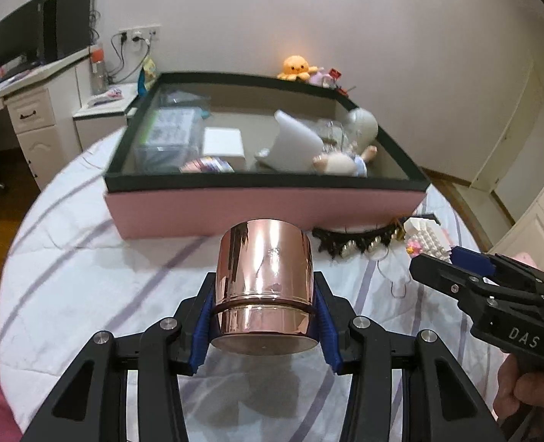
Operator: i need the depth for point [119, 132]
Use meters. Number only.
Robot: 0.24
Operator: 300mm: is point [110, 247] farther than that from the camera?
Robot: nope
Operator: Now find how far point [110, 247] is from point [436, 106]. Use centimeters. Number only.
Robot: 218
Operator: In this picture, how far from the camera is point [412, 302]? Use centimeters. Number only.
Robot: 17
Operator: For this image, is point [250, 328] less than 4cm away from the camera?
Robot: nope
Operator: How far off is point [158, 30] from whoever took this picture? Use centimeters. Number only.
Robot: 83
